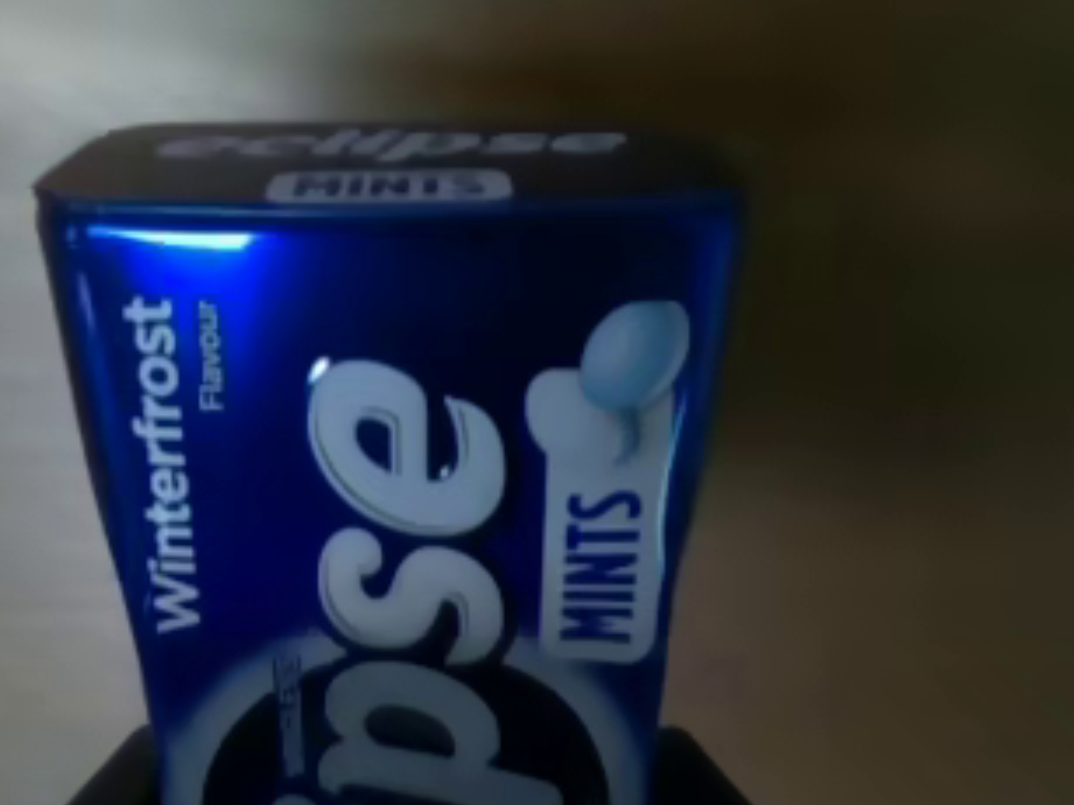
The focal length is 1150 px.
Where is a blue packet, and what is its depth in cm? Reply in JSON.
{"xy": [393, 313], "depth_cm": 6.1}
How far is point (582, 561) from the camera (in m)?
0.07
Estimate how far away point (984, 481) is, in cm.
15.2
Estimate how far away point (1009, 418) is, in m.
0.15
